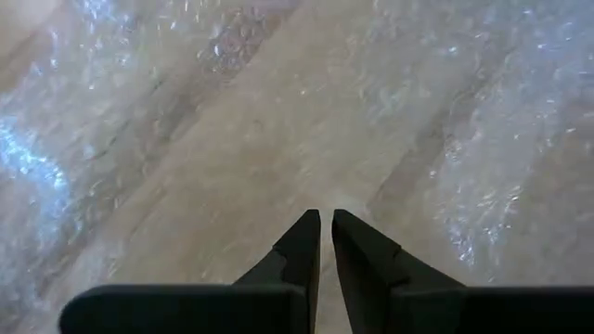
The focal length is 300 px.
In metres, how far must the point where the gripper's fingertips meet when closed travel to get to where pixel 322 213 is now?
0.040

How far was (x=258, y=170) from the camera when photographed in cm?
15.0

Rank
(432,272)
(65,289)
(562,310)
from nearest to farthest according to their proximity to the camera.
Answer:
1. (562,310)
2. (432,272)
3. (65,289)

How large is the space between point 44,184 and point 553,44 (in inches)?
10.97

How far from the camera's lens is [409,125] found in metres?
0.157

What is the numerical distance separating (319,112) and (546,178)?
12.6 cm

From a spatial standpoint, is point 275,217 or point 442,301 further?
point 275,217

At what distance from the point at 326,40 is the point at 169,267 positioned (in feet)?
0.457

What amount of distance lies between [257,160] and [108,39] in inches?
3.90

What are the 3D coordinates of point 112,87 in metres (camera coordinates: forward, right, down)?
(0.150, -0.094, -0.042)

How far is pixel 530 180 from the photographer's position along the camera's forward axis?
0.520ft

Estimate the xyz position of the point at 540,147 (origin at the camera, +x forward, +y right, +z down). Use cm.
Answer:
(16.1, 13.0, -1.2)

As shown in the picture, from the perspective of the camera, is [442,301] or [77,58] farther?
[77,58]

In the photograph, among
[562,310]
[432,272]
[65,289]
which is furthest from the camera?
[65,289]

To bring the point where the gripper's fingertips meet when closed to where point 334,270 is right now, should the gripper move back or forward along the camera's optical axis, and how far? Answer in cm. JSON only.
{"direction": "forward", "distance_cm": 3.8}

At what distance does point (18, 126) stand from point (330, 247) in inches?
6.47

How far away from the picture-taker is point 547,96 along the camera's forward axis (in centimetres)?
16.4

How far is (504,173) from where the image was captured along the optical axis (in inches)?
6.22

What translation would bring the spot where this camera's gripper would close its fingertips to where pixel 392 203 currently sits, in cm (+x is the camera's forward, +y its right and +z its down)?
(4.3, 3.7, -0.2)

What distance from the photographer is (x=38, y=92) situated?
0.148 metres

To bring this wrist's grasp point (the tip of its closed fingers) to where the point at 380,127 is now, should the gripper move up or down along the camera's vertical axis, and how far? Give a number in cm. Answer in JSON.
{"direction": "up", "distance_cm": 4.2}

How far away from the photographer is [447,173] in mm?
156

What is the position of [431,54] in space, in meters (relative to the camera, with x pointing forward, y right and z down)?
(0.162, 0.071, -0.063)

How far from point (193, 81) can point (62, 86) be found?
0.213 feet

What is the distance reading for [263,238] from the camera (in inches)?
5.78

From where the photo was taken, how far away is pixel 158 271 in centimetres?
14.2

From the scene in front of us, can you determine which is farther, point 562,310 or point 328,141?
point 328,141
